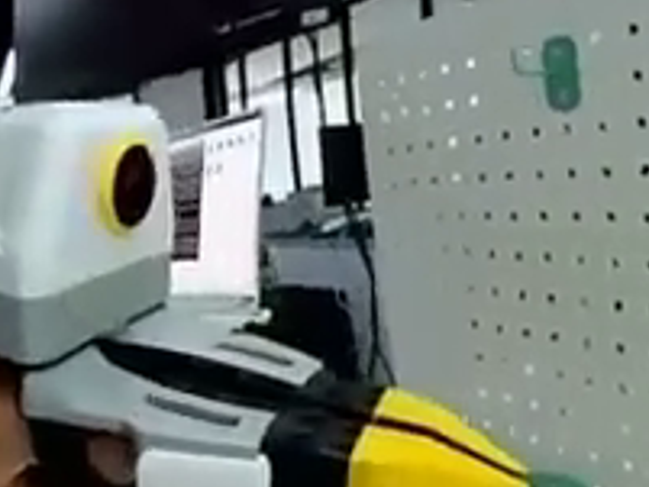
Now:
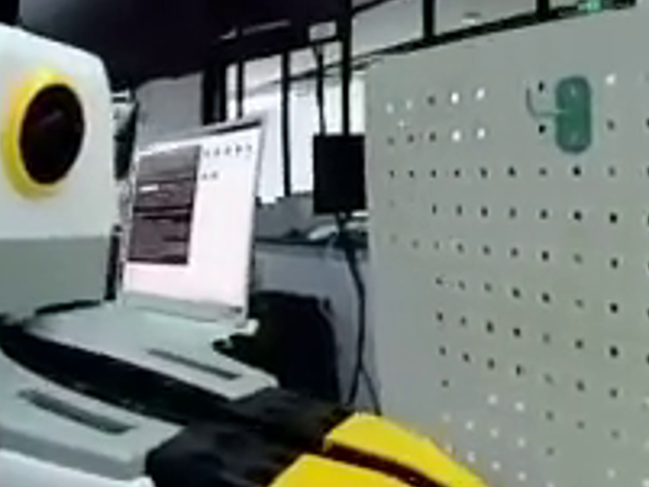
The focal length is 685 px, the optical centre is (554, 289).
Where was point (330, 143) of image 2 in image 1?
[335, 134]
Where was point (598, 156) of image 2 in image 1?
[588, 112]
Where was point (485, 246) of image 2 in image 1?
[486, 212]
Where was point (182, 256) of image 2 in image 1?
[193, 251]
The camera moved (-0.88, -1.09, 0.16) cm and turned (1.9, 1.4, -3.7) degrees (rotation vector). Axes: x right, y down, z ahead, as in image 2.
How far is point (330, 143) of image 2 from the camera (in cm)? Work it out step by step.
Match in image 1: (335, 134)
Lens distortion: too large to triangulate
Depth by eye ≈ 277.9 cm
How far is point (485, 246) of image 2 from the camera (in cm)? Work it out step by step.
Match in image 1: (486, 212)
Lens distortion: small
With the camera's turn undone = (486, 212) rotated by (-1.9, -1.4, 3.7) degrees = (474, 230)
Disparity in y = 230 - 246 = -16 px
Pixels from centre = 230 - 289 = -59 px
Depth = (focal length · move down - pixels from centre · move ahead) / disparity = (685 · (-1.09) - (-59) · 0.16) / (-16) = (-746.65 - (-9.44)) / (-16) = -737.21 / (-16) = 46.1 cm
